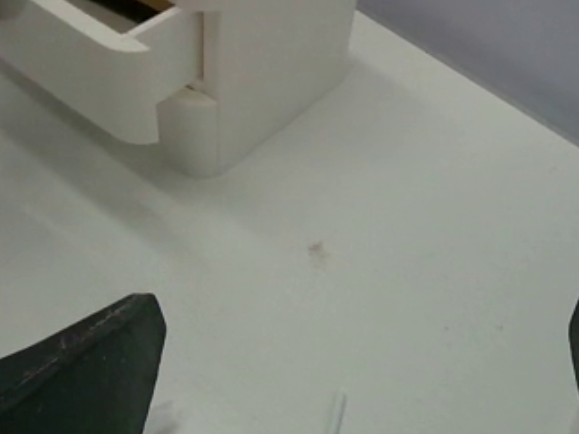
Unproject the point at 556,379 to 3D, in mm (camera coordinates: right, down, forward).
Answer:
(181, 110, 461)

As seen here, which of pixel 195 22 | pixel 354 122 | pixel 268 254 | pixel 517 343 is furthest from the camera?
pixel 354 122

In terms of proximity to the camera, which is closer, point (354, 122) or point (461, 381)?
point (461, 381)

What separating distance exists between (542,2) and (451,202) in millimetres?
201

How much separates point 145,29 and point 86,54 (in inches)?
1.51

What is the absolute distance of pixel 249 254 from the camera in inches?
19.99

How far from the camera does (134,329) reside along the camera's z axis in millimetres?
137

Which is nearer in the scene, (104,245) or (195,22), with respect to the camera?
(195,22)

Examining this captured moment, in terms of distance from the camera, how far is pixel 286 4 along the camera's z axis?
1.608ft

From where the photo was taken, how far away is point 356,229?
0.530 metres

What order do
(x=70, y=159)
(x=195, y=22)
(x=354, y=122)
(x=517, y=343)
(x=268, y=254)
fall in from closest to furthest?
(x=195, y=22), (x=517, y=343), (x=268, y=254), (x=70, y=159), (x=354, y=122)

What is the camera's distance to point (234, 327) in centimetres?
46.9

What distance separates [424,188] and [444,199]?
18 millimetres

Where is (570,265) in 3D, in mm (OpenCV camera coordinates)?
(217, 37, 524)

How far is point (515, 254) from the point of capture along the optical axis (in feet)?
1.727

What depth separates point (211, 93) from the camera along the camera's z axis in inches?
19.22

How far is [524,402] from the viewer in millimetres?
449

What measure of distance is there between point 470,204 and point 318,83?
6.46 inches

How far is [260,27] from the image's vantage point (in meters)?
0.480

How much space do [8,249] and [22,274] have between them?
0.079 feet

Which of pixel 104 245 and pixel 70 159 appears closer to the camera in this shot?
pixel 104 245

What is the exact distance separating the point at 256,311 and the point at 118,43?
0.627ft

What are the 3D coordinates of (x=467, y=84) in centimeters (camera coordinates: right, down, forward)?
(16.8, -12.5, 64.9)
